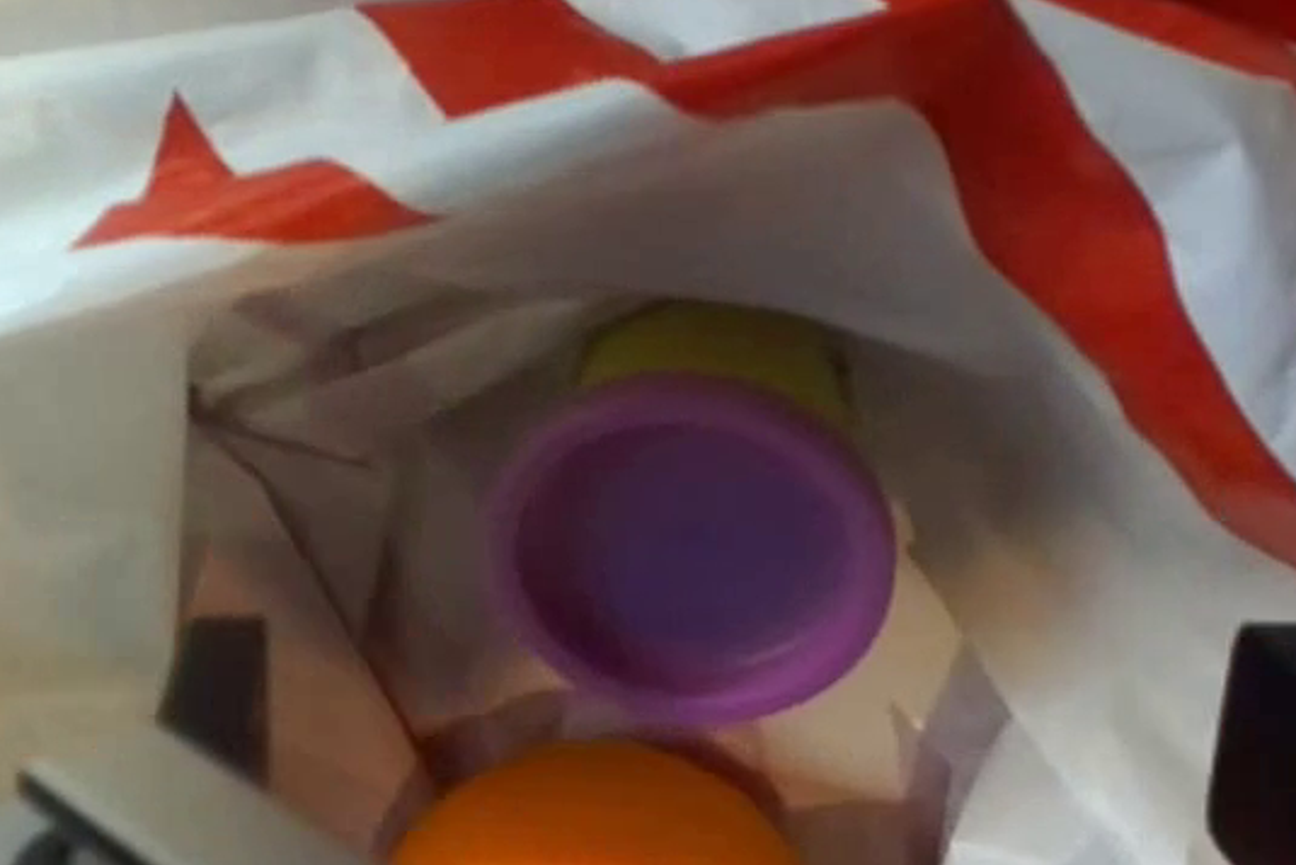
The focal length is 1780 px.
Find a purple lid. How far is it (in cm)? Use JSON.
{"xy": [691, 517], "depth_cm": 21.1}
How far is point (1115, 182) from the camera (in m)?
0.169
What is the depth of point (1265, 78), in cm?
16.1
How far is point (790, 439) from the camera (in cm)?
20.2
